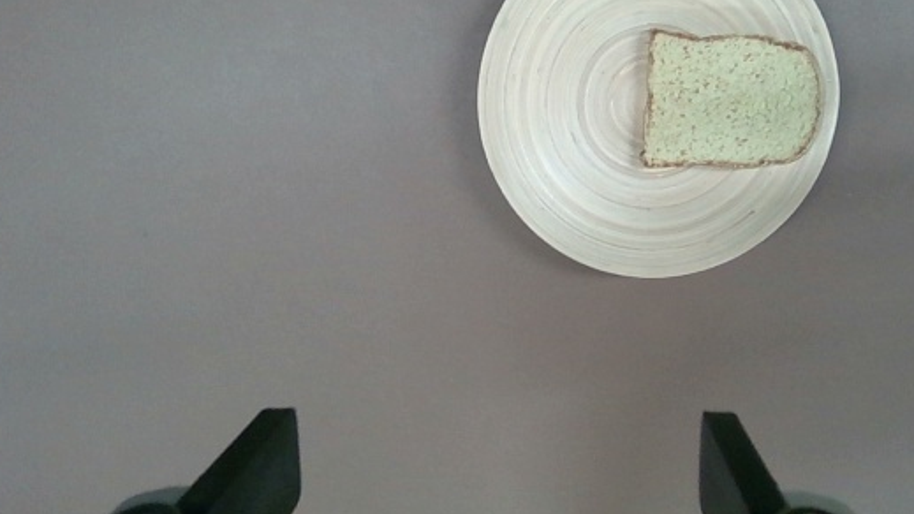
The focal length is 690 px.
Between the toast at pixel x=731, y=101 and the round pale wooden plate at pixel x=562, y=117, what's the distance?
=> ~5.6 in
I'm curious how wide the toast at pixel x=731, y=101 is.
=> ~5.6 in
